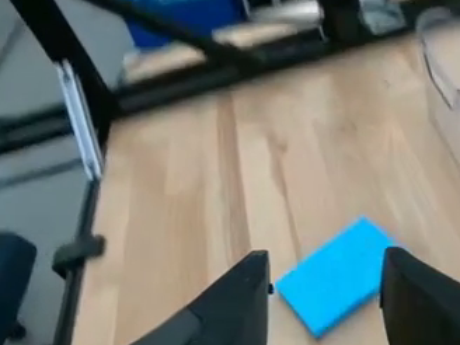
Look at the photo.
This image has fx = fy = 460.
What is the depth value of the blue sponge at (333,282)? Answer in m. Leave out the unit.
0.382
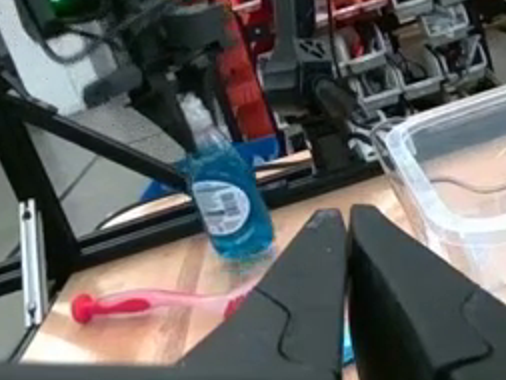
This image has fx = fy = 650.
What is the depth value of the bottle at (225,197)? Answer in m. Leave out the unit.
0.642
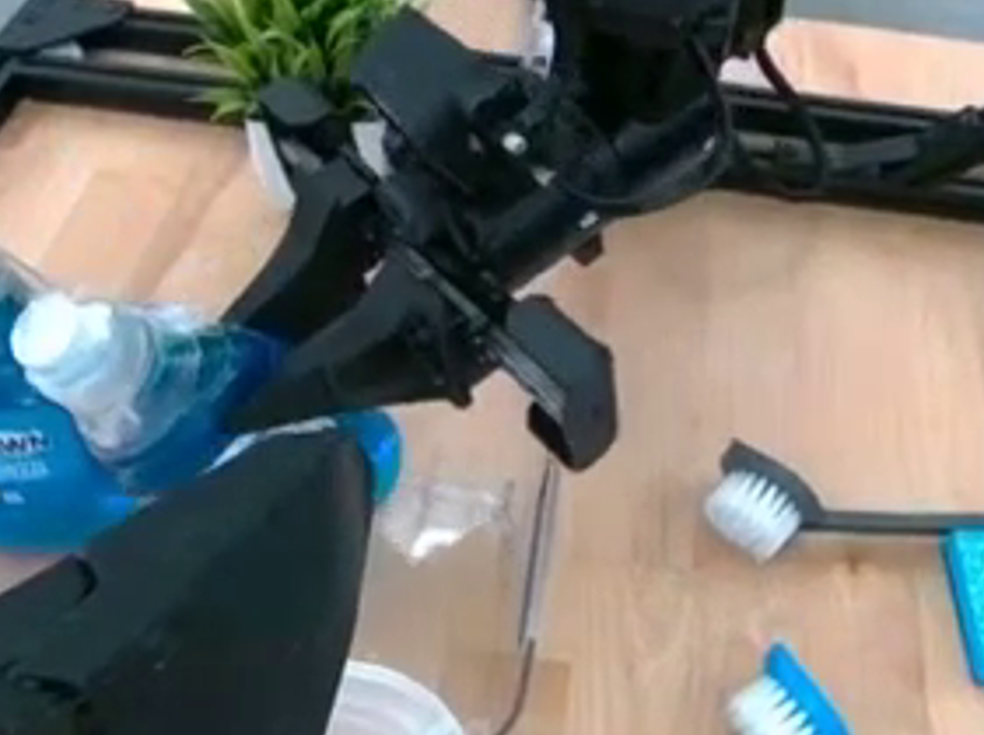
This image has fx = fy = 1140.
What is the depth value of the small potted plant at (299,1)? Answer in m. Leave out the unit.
0.516
